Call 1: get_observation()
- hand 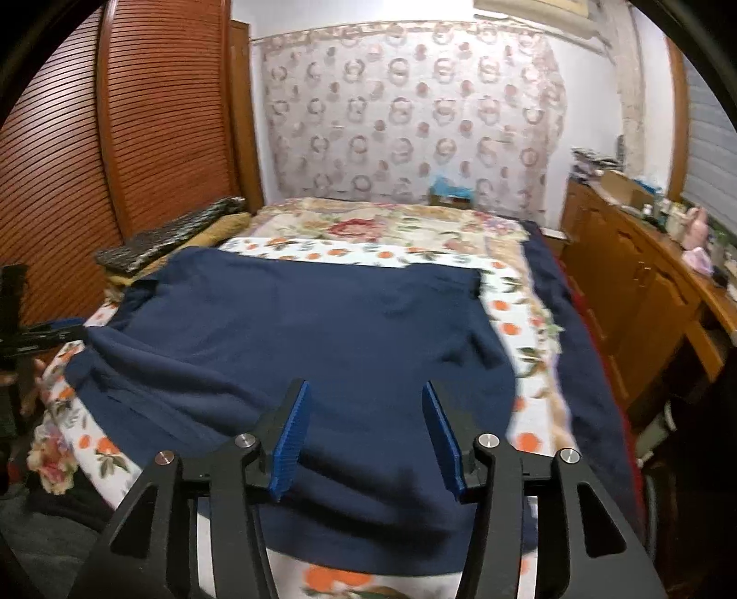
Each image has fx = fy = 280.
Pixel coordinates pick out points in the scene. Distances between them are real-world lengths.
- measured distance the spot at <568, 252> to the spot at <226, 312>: 2030 mm.
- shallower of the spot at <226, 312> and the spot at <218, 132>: The spot at <226, 312>.
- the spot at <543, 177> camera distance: 1540 mm.
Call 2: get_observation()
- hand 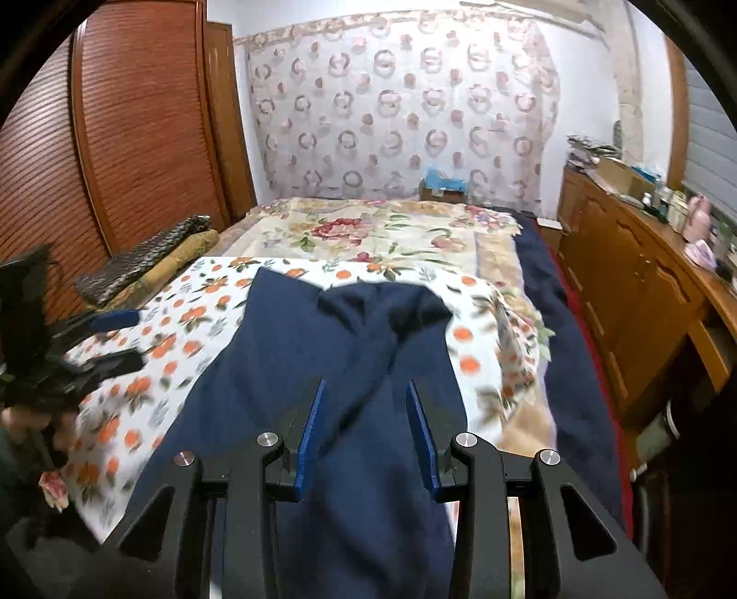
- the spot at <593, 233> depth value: 1162 mm.
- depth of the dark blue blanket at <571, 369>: 485 mm.
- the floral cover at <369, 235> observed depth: 1038 mm.
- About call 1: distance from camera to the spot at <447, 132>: 1602 mm.
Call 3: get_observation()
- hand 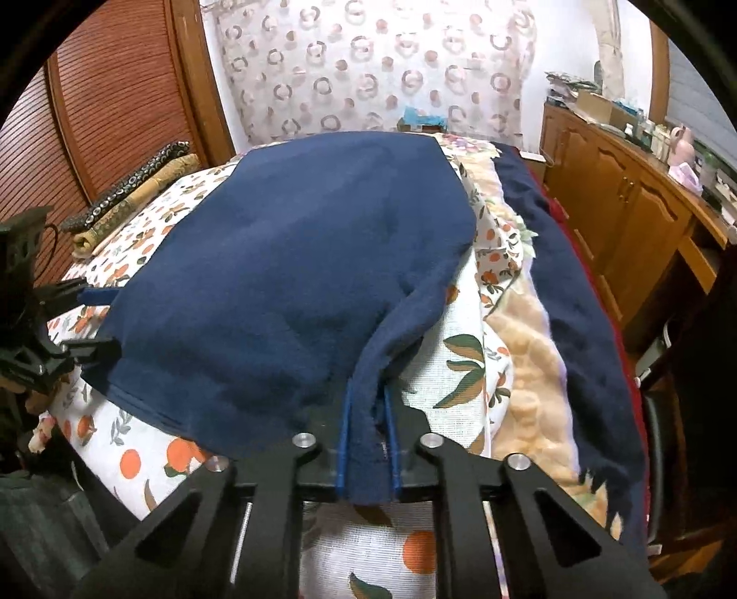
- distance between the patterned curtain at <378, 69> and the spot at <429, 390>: 2070 mm.
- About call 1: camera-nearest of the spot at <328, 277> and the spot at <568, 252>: The spot at <328, 277>.
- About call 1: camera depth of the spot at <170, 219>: 903 mm.
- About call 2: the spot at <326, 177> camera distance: 1943 mm.
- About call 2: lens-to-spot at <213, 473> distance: 62 mm.
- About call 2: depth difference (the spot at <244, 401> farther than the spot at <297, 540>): 77 mm.
